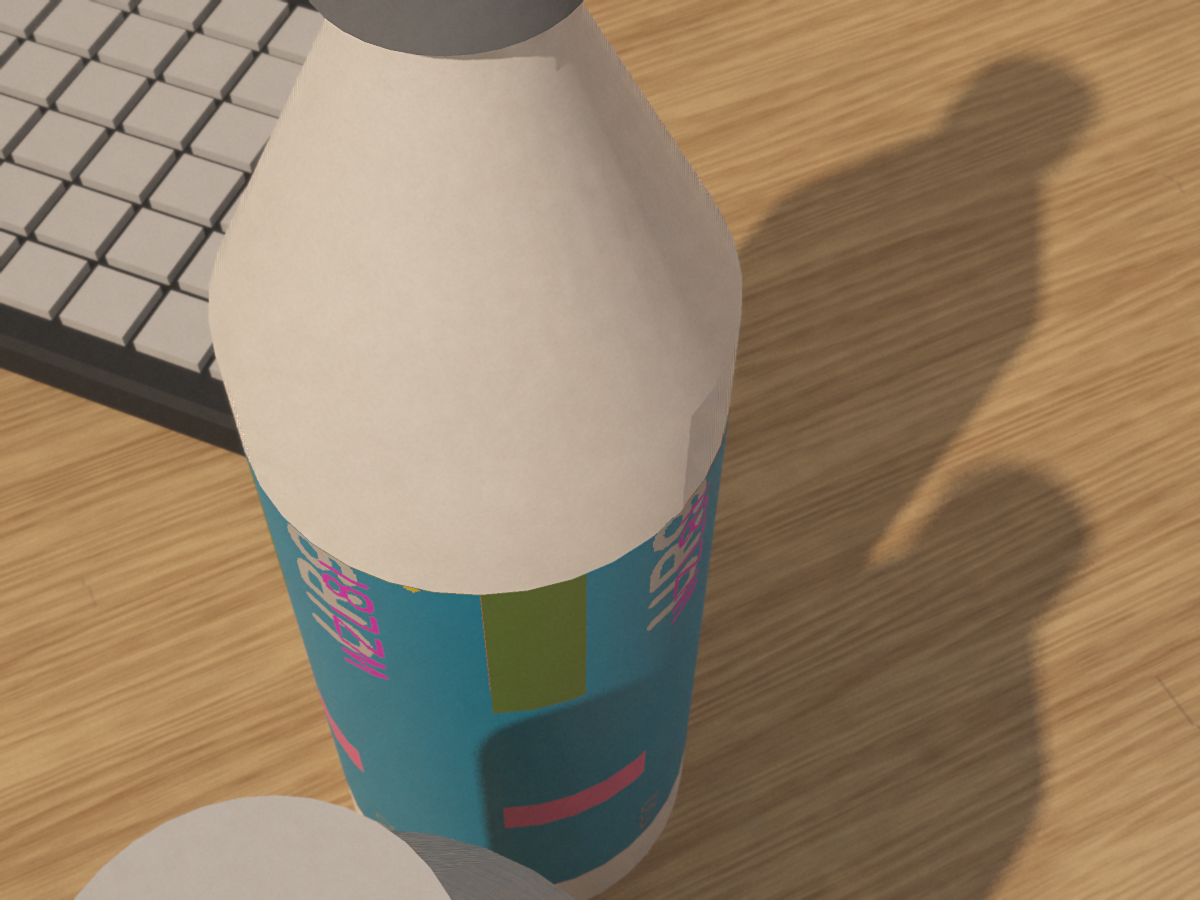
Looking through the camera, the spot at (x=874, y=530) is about 0.347 m away.
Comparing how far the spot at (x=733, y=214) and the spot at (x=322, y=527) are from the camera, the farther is the spot at (x=733, y=214).
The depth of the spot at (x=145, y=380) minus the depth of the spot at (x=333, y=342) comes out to 0.177 m.
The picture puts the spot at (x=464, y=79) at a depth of 0.154 m.
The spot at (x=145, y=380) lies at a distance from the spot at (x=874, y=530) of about 0.162 m.
